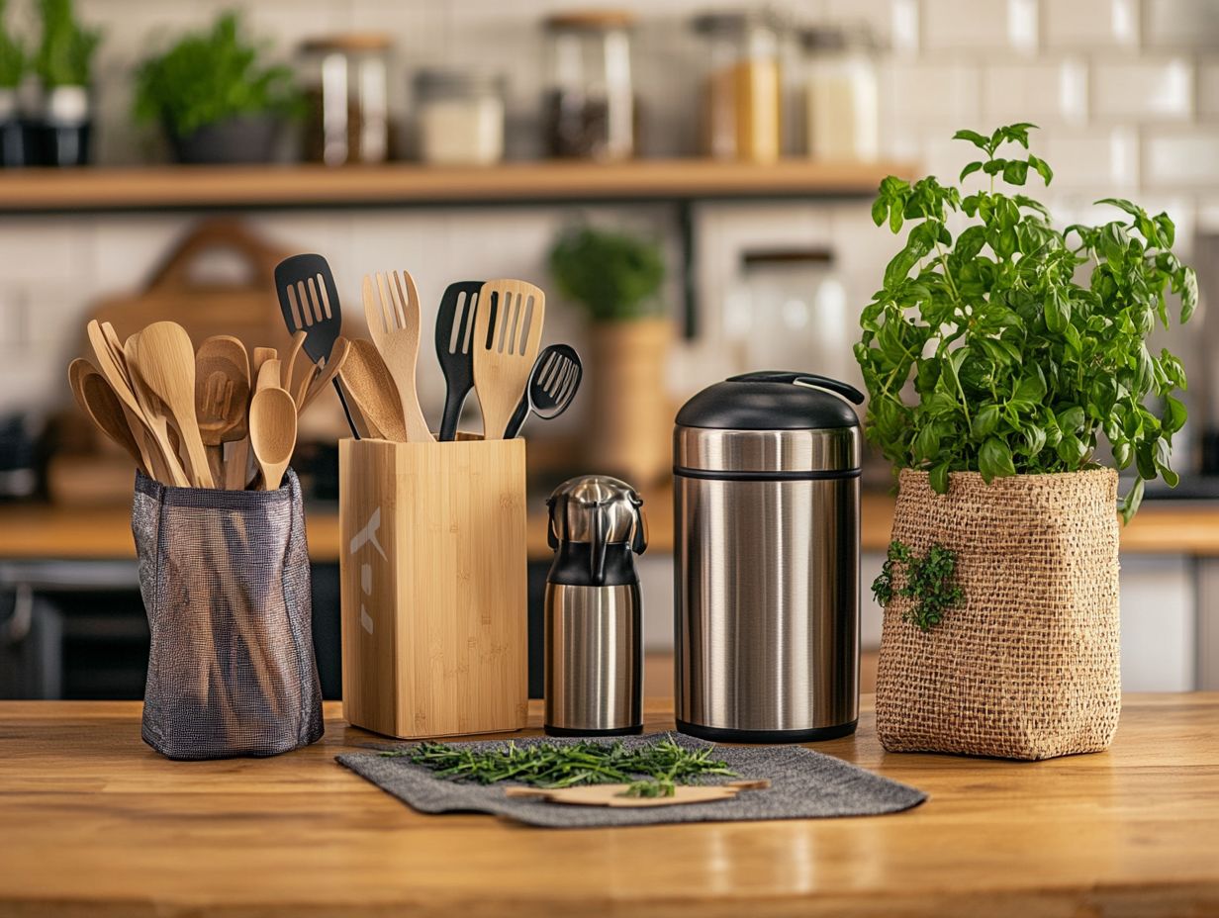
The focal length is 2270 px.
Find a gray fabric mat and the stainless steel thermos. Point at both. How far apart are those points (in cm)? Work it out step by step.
Gray fabric mat: pixel (776, 762), depth ≈ 130.9 cm
Stainless steel thermos: pixel (768, 559), depth ≈ 135.3 cm
Difference in the image plane ≈ 11.5 cm
Depth difference = 135.3 − 130.9 = 4.4 cm
Total distance = √(difference in the image plane² + depth difference²) = √(11.5² + 4.4²) = 12.3 cm
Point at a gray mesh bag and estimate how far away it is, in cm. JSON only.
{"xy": [227, 620], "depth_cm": 132.3}
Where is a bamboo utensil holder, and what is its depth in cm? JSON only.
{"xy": [434, 587], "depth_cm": 137.3}
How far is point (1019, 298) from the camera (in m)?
1.320
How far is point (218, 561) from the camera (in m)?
1.319
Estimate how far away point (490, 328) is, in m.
1.397
